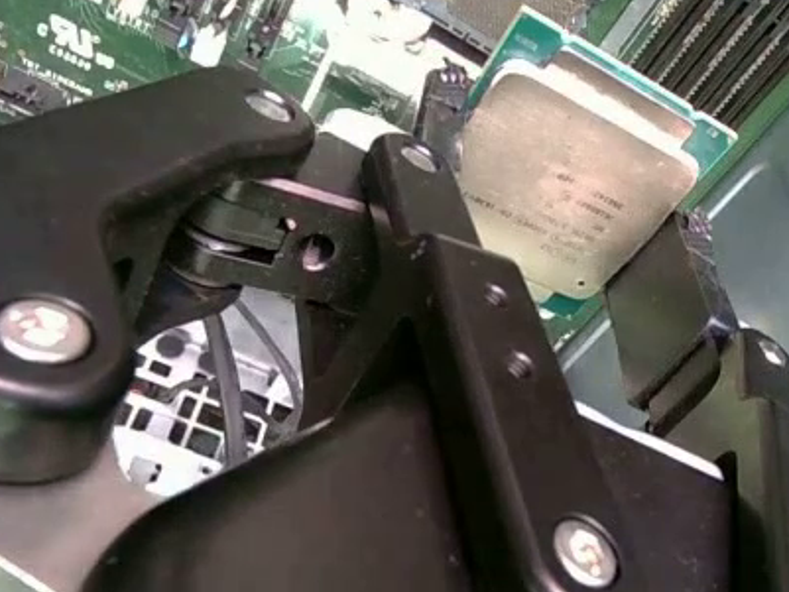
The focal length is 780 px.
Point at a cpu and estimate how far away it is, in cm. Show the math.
Pixel: (577, 185)
Edges: (467, 102), (658, 225)
Size in pixels = √((658 - 467)² + (225 - 102)²) = 227 px
True size ≈ 4.5 cm
Depth = focal length × true size / size in pixels = 780 × 4.5 / 227 = 15.5 cm
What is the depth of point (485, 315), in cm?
8.8
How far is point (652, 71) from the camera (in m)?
0.22
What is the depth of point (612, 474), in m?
0.09
